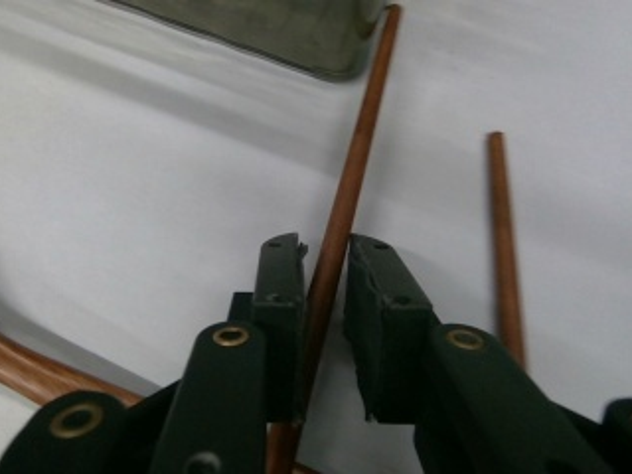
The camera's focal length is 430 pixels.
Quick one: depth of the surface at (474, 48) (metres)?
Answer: 0.145 metres
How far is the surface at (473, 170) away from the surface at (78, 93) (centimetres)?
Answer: 12.2 centimetres
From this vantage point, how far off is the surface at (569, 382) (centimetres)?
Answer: 11.2 centimetres
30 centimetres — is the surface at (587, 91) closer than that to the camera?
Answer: yes
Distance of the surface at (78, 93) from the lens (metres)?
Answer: 0.126 metres
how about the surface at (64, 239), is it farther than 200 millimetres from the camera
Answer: no
